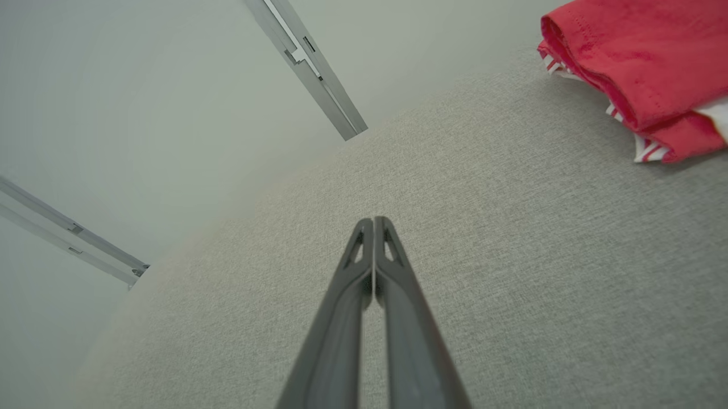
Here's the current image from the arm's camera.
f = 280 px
viewer distance to the spot at pixel (663, 311)	124 mm.
the spot at pixel (548, 90) compared to the spot at pixel (479, 386), nearer	The spot at pixel (479, 386).
front-most of the spot at pixel (52, 216), the spot at pixel (225, 242)	The spot at pixel (225, 242).
est. distance the spot at pixel (52, 216) to the spot at pixel (119, 21)	774 mm.
